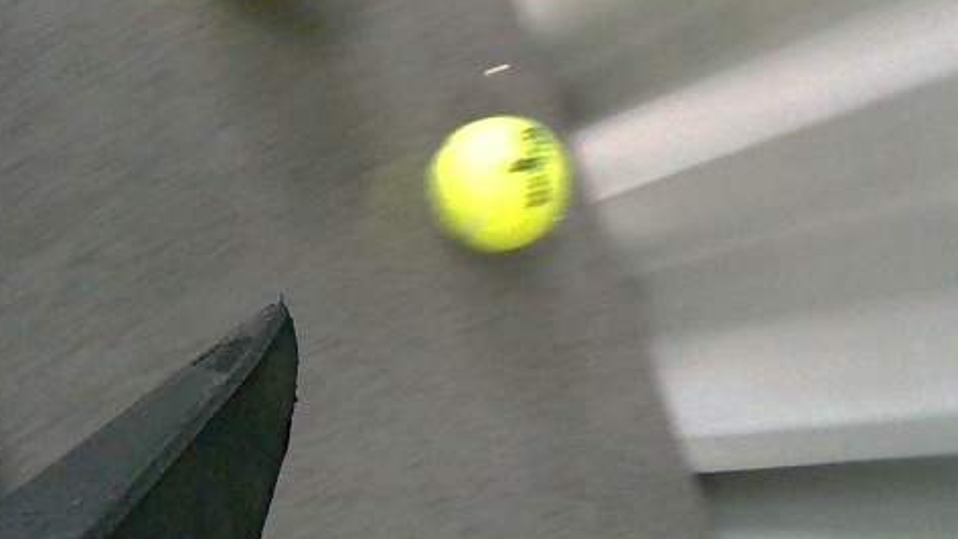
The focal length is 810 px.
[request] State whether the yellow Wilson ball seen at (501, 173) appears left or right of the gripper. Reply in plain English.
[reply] For the yellow Wilson ball seen at (501, 173), it's left.
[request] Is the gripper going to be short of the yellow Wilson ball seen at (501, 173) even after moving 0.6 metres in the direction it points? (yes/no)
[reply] no
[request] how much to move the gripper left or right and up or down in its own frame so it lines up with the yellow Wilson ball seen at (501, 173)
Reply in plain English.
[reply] The in-plane displacement from the gripper axis to the yellow Wilson ball seen at (501, 173) amounts to 0.036 metres to the left and 0.146 metres down.
